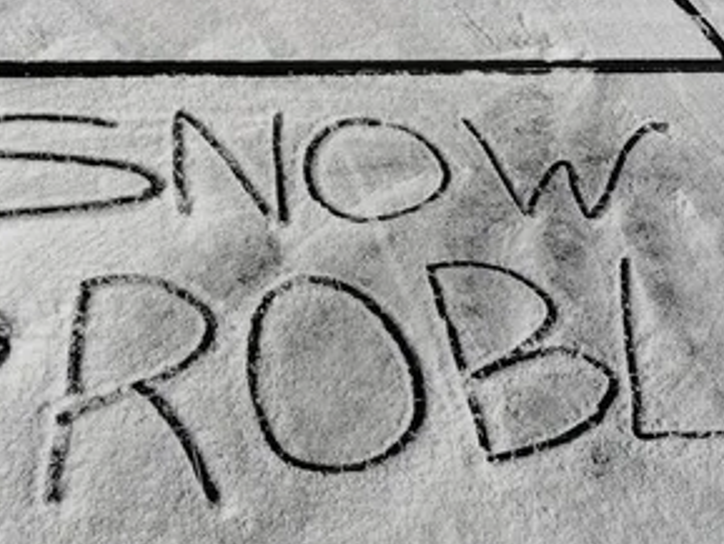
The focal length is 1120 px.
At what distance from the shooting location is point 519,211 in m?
1.44

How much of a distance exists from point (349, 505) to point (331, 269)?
1.04 ft

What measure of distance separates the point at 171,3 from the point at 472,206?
562 millimetres

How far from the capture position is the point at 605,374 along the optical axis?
1251 millimetres

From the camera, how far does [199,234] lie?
130 centimetres

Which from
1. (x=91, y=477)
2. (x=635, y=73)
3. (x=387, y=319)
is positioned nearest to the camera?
(x=91, y=477)

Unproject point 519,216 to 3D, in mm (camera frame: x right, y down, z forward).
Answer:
(201, -71, 1432)

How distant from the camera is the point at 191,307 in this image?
1.22m

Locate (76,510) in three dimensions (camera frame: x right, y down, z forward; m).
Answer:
(-0.26, 0.21, 1.02)

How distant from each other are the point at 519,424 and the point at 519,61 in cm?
70

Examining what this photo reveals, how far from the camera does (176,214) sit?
4.32 feet

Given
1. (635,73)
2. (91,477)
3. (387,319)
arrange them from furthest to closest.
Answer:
(635,73)
(387,319)
(91,477)

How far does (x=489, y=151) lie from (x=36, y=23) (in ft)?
2.14

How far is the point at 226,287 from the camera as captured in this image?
1.25m

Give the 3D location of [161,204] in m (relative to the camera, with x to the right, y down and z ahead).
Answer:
(-0.24, -0.08, 1.33)

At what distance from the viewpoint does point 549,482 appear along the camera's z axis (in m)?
1.14

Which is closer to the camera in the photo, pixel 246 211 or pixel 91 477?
pixel 91 477

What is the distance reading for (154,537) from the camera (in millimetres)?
1017

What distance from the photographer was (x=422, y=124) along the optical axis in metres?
1.54

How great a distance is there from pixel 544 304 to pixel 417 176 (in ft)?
0.83

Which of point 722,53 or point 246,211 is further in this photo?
point 722,53

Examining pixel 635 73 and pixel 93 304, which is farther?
pixel 635 73

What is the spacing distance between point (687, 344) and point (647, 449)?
6.9 inches
